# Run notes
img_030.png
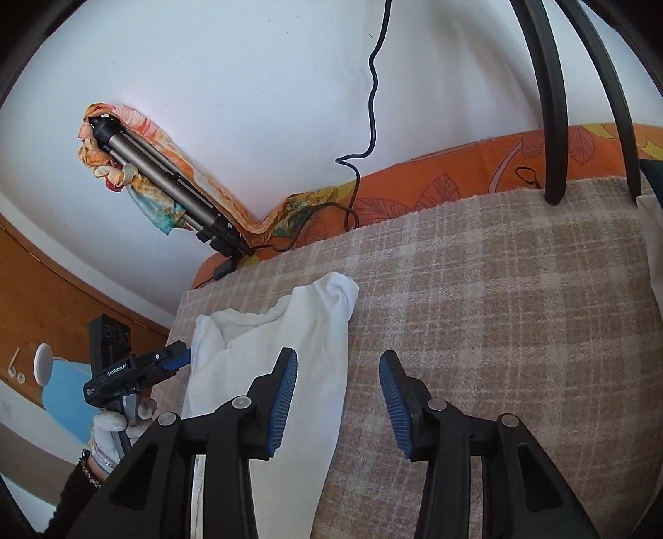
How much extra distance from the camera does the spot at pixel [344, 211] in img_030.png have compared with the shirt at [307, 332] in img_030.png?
approx. 0.081 m
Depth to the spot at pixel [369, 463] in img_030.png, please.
approx. 0.113 m
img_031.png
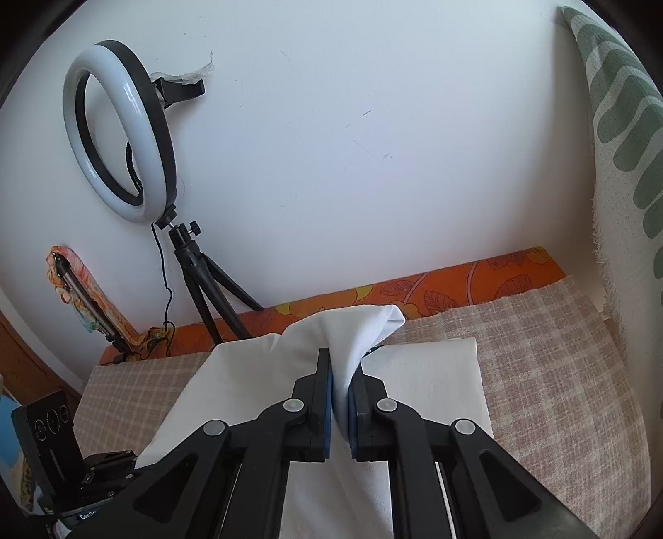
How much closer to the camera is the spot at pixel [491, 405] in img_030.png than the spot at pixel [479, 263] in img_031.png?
0.253 m
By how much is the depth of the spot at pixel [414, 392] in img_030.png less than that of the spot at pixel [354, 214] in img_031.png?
0.227 m
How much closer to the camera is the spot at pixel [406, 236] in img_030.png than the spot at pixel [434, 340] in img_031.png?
0.100 m
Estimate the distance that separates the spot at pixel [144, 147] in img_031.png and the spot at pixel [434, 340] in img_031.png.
approx. 0.346 m
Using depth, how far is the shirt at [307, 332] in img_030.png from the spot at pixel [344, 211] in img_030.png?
approx. 0.134 m
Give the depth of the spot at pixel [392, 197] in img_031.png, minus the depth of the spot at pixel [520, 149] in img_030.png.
0.148 m
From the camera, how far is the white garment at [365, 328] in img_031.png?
approx. 0.110 m
